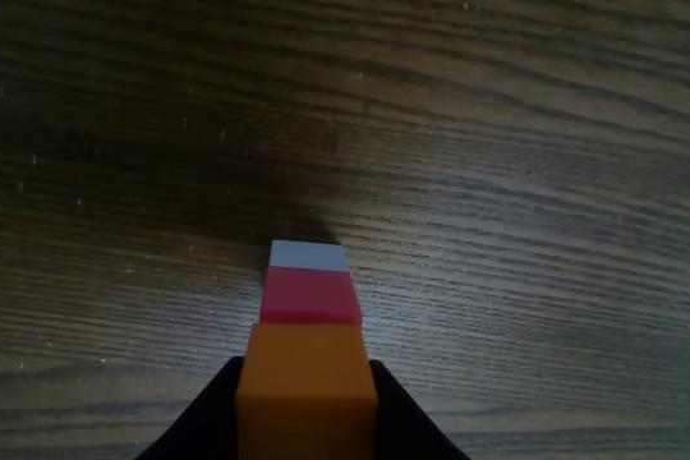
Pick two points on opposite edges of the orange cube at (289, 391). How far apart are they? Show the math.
Actual size ≈ 2.6 cm
Edges: (237, 391), (375, 391)
Size in the image = 375 - 237 = 138 px
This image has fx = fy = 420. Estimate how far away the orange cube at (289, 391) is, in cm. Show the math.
Distance = focal length * actual size / size in the image = 420 * 2.6 / 138 = 7.9 cm
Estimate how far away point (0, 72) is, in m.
0.13
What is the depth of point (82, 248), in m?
0.15
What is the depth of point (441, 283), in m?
0.16
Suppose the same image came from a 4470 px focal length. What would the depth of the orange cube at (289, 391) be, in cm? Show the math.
Distance = focal length * actual size / size in the image = 4470 * 2.6 / 138 = 84.2 cm
